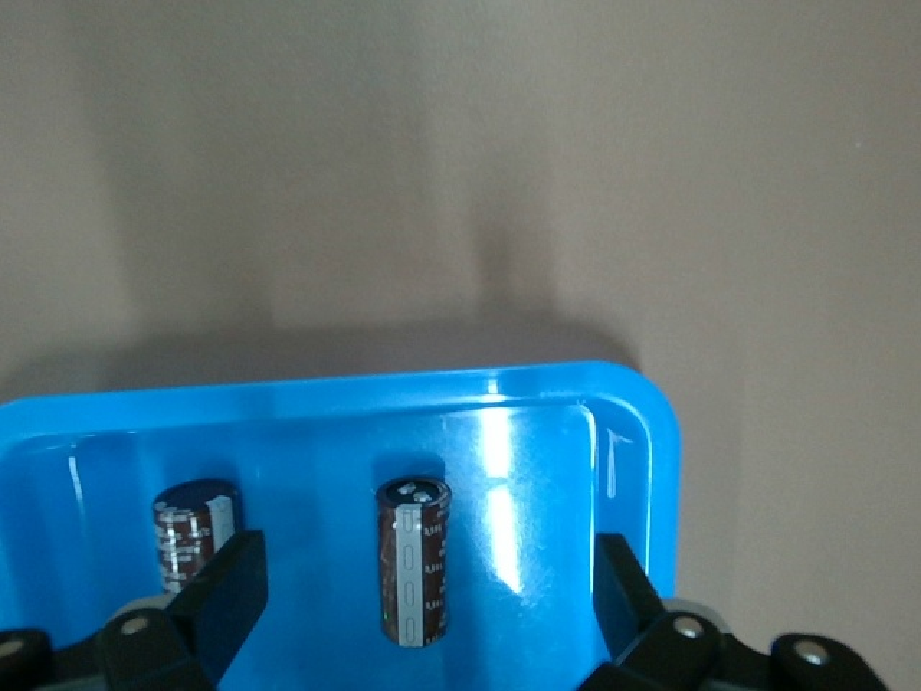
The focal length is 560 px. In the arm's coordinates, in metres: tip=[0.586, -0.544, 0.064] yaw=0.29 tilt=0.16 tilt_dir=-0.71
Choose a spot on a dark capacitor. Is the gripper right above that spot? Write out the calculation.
Dark capacitor: at (415, 562)
Spot straight below the gripper: (425, 469)
Gap right in the image ≈ -0.006 m
Gap up in the image ≈ -0.026 m
Image right, in the arm's axes = (cos(yaw), sin(yaw)) = (cos(0.29), sin(0.29)) = (0.958, 0.286)
Image up, in the arm's axes = (-sin(yaw), cos(yaw)) = (-0.286, 0.958)
Move = gap right × image right + gap up × image up = -0.006 × (0.958, 0.286) + (-0.026) × (-0.286, 0.958) = (0.002, -0.027) m
New position = tip + move = (0.586, -0.544) + (0.002, -0.027) = (0.588, -0.571) m
Distance to move = √(0.002² + (-0.027)²) = 0.027 m
Lined up (within 0.02 m)? 0.027 ≥ 0.02, so no
